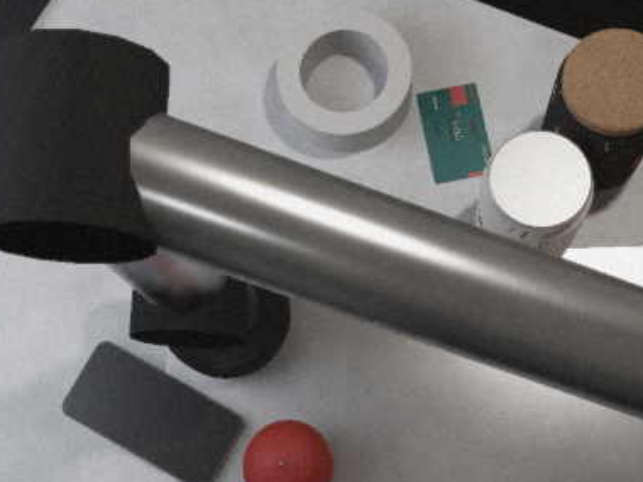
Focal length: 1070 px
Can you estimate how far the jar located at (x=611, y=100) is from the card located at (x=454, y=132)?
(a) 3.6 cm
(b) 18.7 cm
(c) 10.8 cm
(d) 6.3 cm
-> b
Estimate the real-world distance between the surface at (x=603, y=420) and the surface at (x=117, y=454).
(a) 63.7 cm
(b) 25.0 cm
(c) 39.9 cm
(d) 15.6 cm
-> c
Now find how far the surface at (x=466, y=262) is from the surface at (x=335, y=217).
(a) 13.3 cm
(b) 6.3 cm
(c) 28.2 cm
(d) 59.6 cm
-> b
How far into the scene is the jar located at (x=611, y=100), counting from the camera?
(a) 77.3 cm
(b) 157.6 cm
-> a
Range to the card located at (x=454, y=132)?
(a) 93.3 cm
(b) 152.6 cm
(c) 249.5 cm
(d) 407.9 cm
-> a
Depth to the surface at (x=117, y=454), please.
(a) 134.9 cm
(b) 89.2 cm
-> b
